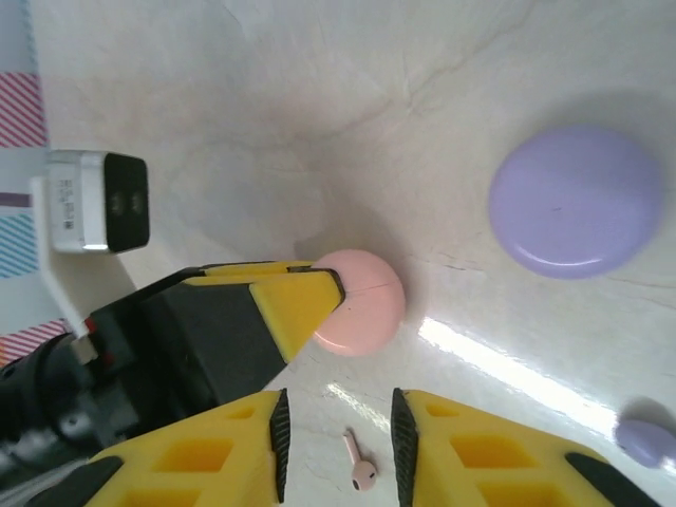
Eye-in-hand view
Suppose the pale pink earbud at column 364, row 472 was accidentally set down in the lilac earbud at column 646, row 443's spot. To return it, should it go left or right in this view?
(1) left (2) right
(1) left
With only the camera's flash as light, would the pale pink earbud at column 364, row 472 receive more flash light than the lilac earbud at column 646, row 443?
(1) yes (2) no
(2) no
If the lilac earbud at column 646, row 443 is dragged toward the pale pink earbud at column 364, row 472, which side of the lilac earbud at column 646, row 443 trails, left or right?
(1) left (2) right
(2) right
Cutting a taut straight cable from the camera to each object, which object, the pale pink earbud at column 364, row 472 or the lilac earbud at column 646, row 443, gets the longer cable?
(1) the pale pink earbud (2) the lilac earbud
(1) the pale pink earbud
